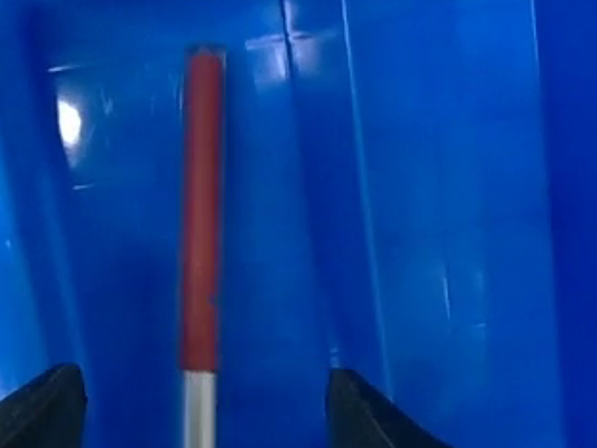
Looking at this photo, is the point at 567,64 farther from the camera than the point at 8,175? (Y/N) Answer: Y
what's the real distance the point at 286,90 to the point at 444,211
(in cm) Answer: The distance is about 6.5 cm.
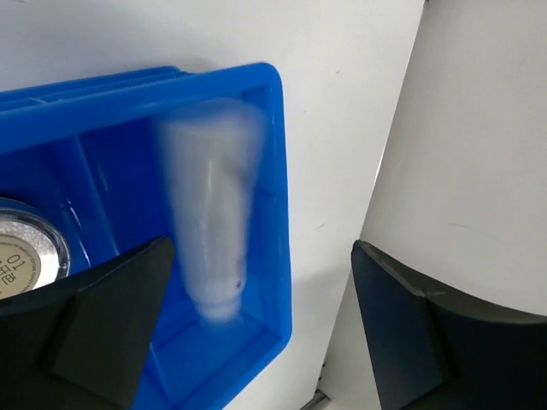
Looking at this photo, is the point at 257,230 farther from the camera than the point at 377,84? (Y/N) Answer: N
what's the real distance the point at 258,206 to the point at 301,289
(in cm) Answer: The distance is about 24.2 cm.
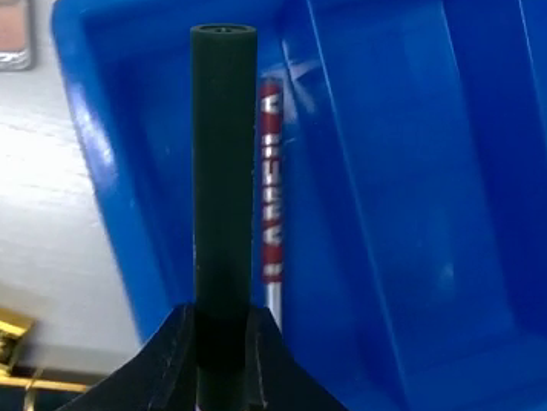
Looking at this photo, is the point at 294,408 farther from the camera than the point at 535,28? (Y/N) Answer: N
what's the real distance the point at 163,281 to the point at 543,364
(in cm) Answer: The distance is about 17.0 cm.
